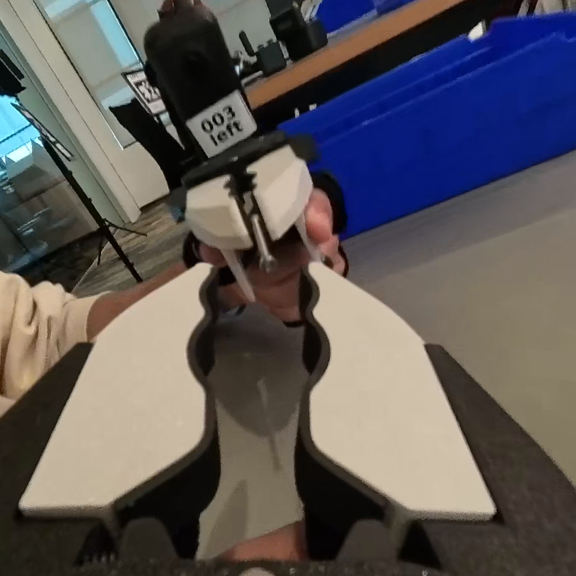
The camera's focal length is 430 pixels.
> What is the distance between pixel [24, 326] and pixel [446, 107], measured point to point, in inches?
About 17.0 inches apart.
> Range to pixel [456, 516], in inches?
It's roughly 2.5 inches from the lens.
> In terms of depth, which comes first from the camera: pixel [449, 443] or pixel [186, 255]?
It's pixel [449, 443].
> Depth-wise, which is further back, pixel [169, 416] or pixel [501, 393]?
Pixel [501, 393] is the more distant one.
> How far off is pixel [449, 443] from pixel [169, 416], in inches?
That's roughly 1.9 inches.
> What's the z-distance of pixel [446, 107] from the camera, in inches?
The camera is 14.9 inches from pixel [446, 107].
> Tell me how far into the scene pixel [24, 326] sits, measured from the camera. Answer in inches.
Roughly 15.7 inches.
